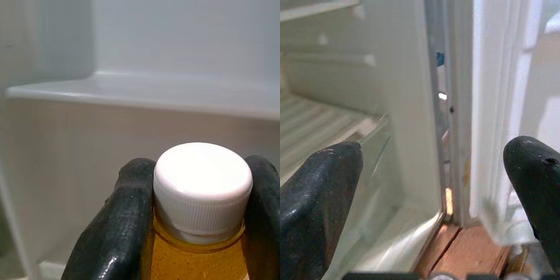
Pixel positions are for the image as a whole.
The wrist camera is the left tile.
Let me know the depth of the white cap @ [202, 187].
It's roughly 0.070 m from the lens.

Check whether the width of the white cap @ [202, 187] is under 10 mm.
No.

